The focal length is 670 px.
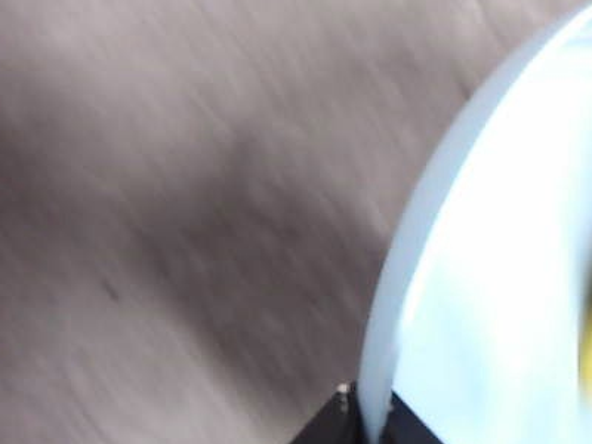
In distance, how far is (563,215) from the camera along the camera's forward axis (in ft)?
0.527

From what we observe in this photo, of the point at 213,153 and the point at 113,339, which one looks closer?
the point at 113,339

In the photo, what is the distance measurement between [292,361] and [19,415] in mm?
99

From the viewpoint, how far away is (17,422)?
0.785ft

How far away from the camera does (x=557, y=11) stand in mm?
368

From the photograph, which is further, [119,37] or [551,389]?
[119,37]

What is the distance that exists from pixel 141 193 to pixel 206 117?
0.042 meters

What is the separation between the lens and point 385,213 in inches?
11.80

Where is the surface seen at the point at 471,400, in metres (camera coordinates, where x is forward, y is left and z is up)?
(0.148, -0.040, -0.041)

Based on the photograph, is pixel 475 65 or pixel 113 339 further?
pixel 475 65

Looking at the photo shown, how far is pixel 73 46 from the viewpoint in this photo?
0.926ft

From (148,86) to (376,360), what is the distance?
7.83 inches

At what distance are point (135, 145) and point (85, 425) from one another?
0.107 metres

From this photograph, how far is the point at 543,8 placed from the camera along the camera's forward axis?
0.365m

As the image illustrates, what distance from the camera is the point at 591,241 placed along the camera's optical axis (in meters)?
0.168

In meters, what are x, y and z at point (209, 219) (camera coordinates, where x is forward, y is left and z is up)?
(0.278, 0.035, 0.001)

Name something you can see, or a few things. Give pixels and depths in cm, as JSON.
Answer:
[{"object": "plate", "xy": [518, 363], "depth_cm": 15.7}]

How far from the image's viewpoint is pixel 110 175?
27.1cm
